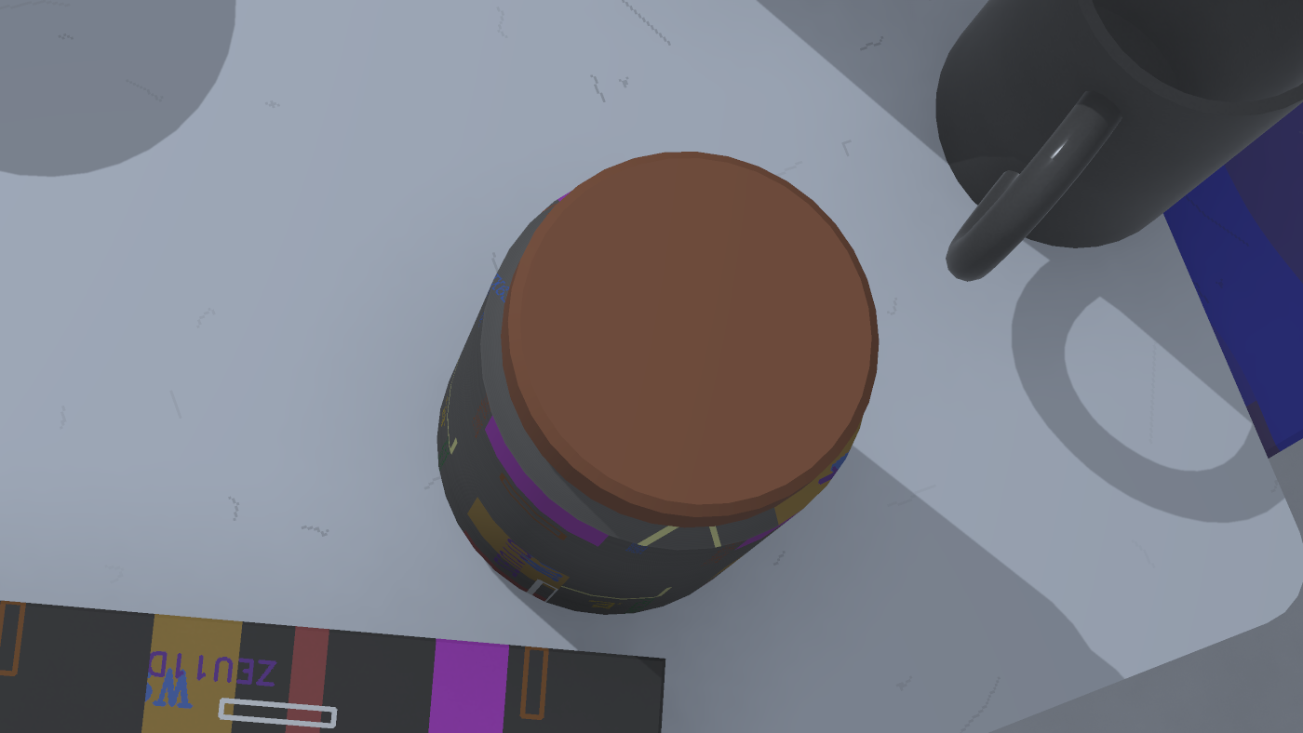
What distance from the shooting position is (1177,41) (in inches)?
24.47

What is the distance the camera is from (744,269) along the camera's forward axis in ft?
1.582

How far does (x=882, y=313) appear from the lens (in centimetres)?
60.6

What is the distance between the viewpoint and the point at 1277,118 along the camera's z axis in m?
0.540

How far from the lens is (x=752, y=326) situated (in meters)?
0.480

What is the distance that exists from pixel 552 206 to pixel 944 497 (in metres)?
0.146

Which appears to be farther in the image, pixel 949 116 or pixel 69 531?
pixel 949 116

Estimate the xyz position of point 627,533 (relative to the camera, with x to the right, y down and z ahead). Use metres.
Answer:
(-0.005, 0.032, 0.485)

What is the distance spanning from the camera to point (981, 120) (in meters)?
0.591

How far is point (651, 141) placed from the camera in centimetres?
60.6

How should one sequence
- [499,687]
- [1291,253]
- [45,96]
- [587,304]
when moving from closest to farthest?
[587,304], [499,687], [45,96], [1291,253]

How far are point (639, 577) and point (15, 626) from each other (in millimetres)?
127

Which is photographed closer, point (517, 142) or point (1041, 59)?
point (1041, 59)

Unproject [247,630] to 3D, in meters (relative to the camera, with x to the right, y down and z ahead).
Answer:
(-0.084, 0.055, 0.525)

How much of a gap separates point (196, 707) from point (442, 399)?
0.099m

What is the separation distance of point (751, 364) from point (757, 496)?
2.5cm

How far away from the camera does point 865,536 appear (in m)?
0.592

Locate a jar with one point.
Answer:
[656, 381]
